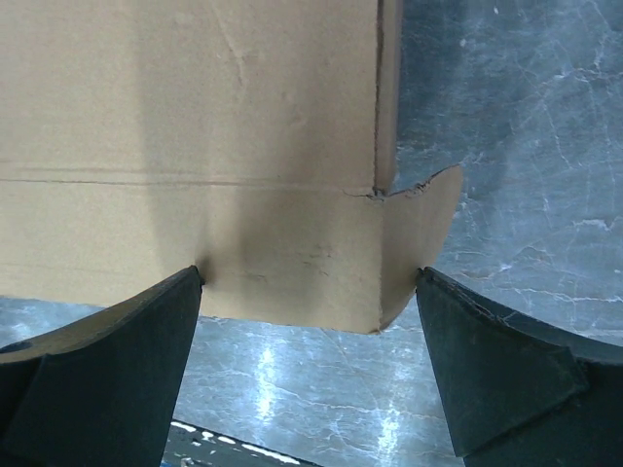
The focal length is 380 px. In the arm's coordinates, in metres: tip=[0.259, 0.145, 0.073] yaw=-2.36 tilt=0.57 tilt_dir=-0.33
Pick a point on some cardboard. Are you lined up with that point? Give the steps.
Cardboard: pixel (215, 135)
Spot straight below the gripper: (306, 277)
Gap right in the image ~ -0.032 m
Gap up in the image ~ 0.054 m
Image right, in the arm's axes = (cos(yaw), sin(yaw)) = (cos(-2.36), sin(-2.36)) = (-0.710, -0.704)
Image up, in the arm's axes = (-sin(yaw), cos(yaw)) = (0.704, -0.710)
Move = gap right * image right + gap up * image up = -0.032 * (-0.710, -0.704) + 0.054 * (0.704, -0.710) = (0.061, -0.016) m
New position = tip + move = (0.259, 0.145) + (0.061, -0.016) = (0.320, 0.129) m
Distance to move = sqrt(0.061**2 + (-0.016)**2) = 0.063 m
Lined up (within 0.02 m)? 0.063 >= 0.02, so no
